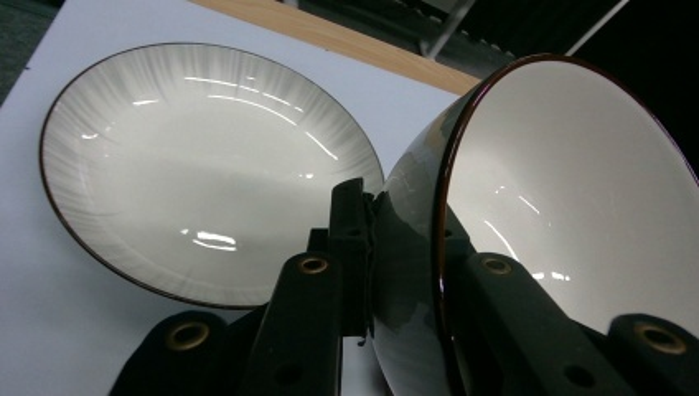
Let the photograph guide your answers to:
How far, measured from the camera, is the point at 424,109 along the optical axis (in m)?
0.370

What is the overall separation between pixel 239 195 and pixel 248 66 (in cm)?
9.6

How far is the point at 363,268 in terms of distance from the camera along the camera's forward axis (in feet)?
0.274

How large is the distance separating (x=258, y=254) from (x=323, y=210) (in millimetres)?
54

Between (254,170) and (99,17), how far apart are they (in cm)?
16.2

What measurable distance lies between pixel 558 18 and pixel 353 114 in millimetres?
2269

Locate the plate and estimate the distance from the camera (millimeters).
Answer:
(197, 165), 213 millimeters

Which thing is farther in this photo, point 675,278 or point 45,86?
point 45,86

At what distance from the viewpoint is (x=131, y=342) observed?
0.512 ft

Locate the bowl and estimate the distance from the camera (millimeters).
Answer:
[569,190], 172 millimeters

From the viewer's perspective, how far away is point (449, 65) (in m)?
1.931

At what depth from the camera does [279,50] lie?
12.50 inches

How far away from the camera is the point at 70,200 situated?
0.155 meters

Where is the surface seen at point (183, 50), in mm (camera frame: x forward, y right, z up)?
(226, -105, 94)

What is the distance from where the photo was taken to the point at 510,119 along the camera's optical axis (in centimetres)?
15.1

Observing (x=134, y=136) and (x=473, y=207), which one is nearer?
(x=473, y=207)

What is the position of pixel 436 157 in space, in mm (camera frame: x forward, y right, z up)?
(87, 21, 10)

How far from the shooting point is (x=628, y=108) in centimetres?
14.2

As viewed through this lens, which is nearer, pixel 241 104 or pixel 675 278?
pixel 675 278
